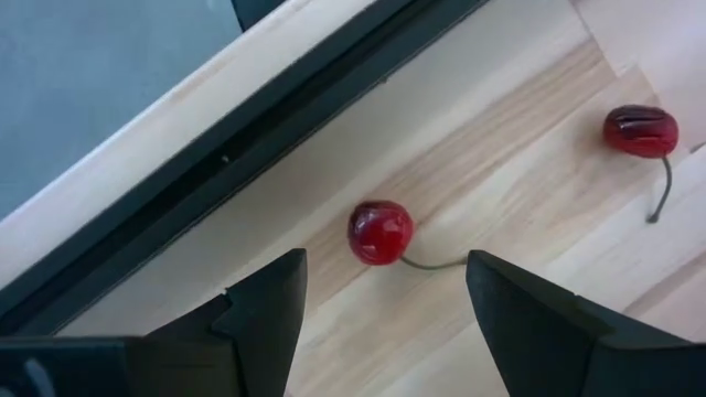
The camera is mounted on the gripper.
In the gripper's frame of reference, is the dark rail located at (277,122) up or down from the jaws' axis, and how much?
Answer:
You'd move 40 millimeters up.
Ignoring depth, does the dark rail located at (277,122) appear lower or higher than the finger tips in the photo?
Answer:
In the photo, the dark rail located at (277,122) appears higher than the finger tips.
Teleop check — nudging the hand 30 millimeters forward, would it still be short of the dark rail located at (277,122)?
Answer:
No
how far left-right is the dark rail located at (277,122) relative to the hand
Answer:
35 millimeters left, roughly.
